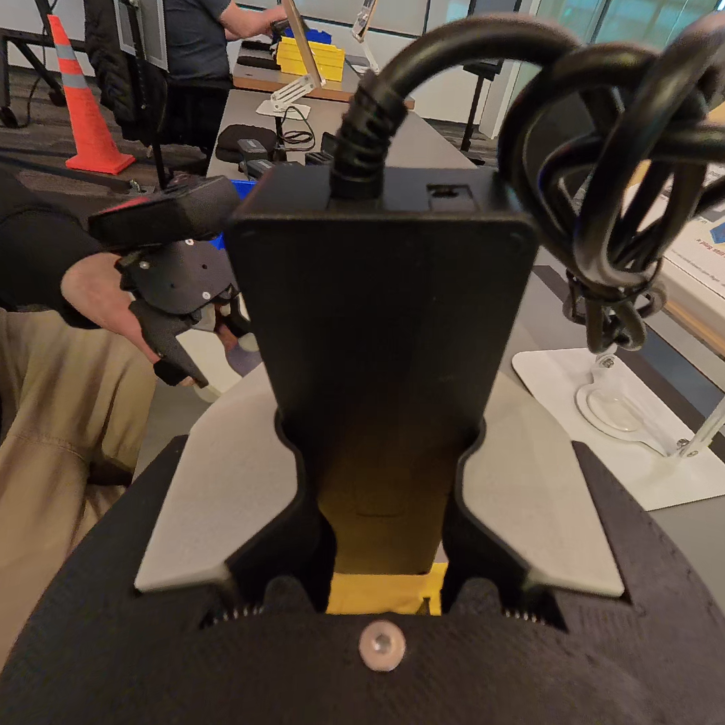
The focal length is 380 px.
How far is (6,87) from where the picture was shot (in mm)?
2878

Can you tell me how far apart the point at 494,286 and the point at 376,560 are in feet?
0.355

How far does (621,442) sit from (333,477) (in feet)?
1.346

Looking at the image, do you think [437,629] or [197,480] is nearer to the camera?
[437,629]

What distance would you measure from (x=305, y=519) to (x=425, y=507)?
0.049 m

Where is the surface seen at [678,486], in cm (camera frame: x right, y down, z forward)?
(31.6, 12.5, 35.1)

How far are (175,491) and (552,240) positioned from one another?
0.306 ft

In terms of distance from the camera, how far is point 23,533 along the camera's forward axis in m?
0.288

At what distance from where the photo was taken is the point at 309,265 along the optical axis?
6.4 centimetres

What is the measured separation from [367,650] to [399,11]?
5561mm

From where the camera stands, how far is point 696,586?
55 mm

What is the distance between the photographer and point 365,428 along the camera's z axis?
8.9 centimetres

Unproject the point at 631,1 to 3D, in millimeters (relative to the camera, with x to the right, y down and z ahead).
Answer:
(3080, -4083, 4413)

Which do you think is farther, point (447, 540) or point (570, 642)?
point (447, 540)

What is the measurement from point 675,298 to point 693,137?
1.052ft

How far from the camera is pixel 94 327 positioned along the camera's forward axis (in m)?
0.340

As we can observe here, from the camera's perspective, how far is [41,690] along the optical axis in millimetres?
47

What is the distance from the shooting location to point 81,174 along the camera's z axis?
2.470 meters

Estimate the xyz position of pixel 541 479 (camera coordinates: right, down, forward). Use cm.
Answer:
(3.8, 2.5, 7.5)

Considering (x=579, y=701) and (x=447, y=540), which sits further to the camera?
(x=447, y=540)

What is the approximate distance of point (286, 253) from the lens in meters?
0.063
